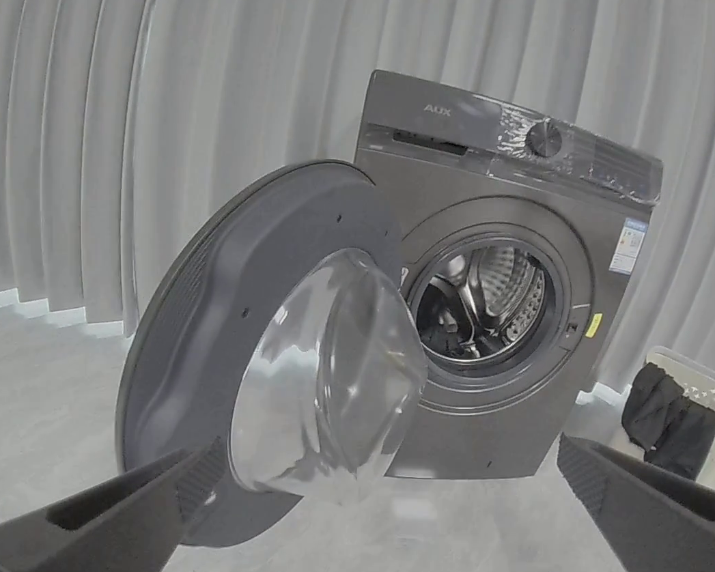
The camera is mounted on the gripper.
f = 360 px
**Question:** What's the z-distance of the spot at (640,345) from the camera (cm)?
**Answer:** 112.9 centimeters

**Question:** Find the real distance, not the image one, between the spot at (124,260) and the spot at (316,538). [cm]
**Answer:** 91.8 centimeters

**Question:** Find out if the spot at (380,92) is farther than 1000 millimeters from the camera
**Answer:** no

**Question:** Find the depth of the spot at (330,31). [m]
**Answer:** 0.804 meters

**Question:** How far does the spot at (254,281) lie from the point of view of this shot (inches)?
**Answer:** 9.7 inches

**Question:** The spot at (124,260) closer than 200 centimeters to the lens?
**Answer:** yes

